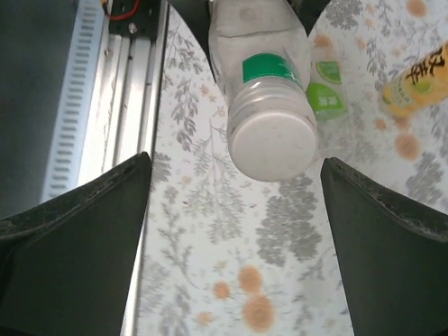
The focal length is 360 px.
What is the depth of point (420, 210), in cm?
9.0
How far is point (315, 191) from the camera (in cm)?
50.3
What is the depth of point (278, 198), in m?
0.491
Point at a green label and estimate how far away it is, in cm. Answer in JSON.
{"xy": [262, 65], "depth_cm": 17.7}
